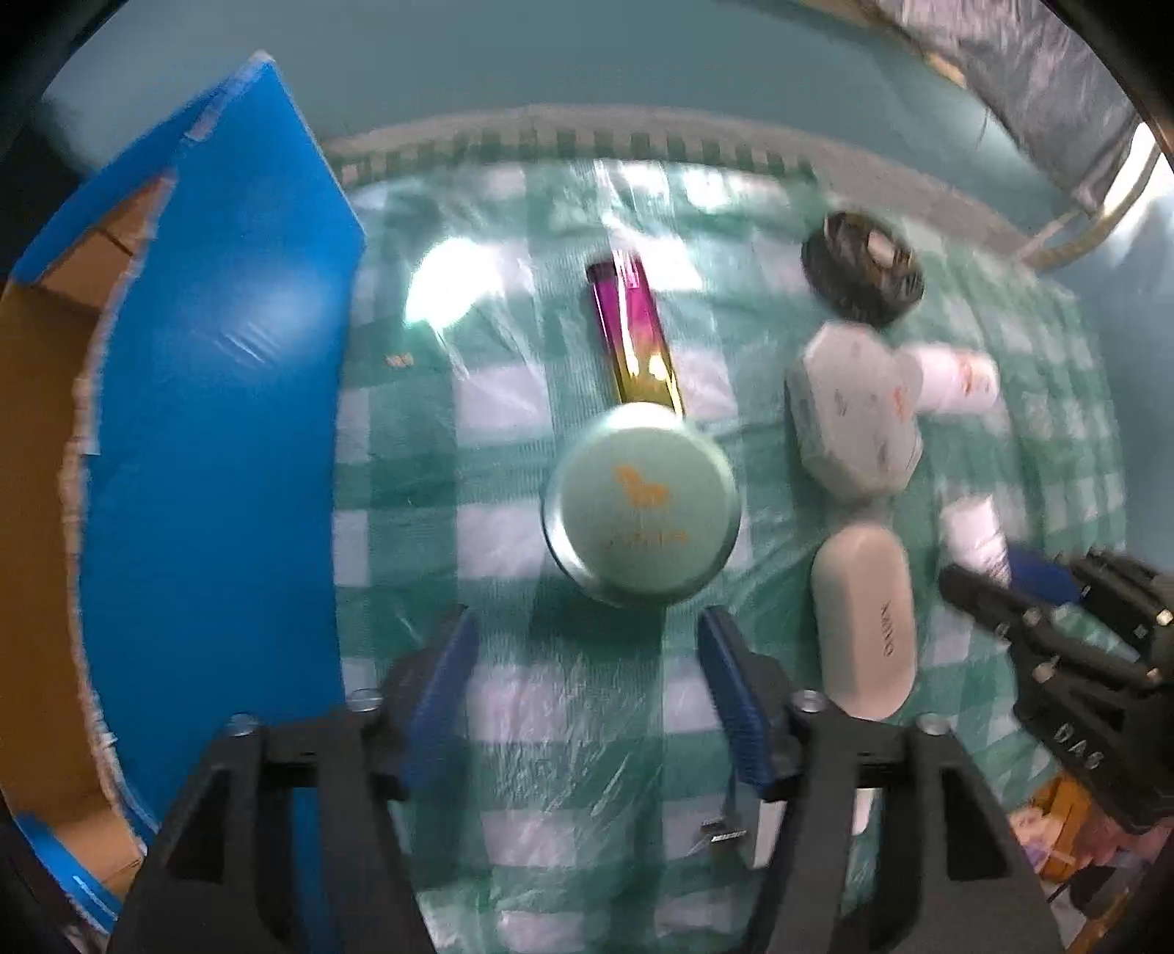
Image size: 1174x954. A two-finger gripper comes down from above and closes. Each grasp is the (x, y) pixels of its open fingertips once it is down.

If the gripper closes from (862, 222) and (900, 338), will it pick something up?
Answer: Yes

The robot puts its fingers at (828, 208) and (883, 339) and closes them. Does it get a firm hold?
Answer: Yes

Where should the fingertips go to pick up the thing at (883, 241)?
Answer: [[801, 211], [919, 331]]

